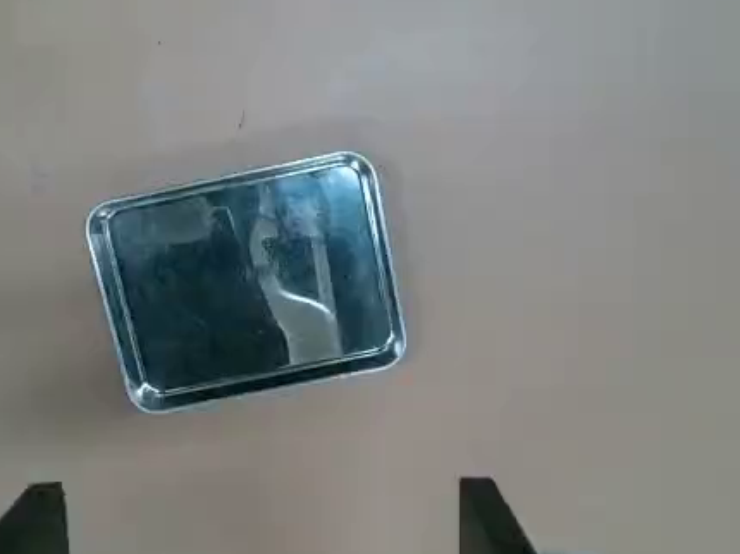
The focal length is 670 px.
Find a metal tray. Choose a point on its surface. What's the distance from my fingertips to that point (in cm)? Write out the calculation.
Where the fingertips would meet: at (268, 484), depth ≈ 15.6 cm
Metal tray: at (248, 281), depth ≈ 61.5 cm
Ahead = object depth - fingertip depth = 61.5 - 15.6 = 45.9 cm
Right of the fingertips ≈ -4.3 cm
Down from the fingertips ≈ -2.7 cm
Total distance = sqrt(ahead^2 + right^2 + down^2) = sqrt(45.9^2 + (-4.3)^2 + (-2.7)^2) = 46.2 cm
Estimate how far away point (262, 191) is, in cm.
60.2
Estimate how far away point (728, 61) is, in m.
0.59
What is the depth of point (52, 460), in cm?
65.2
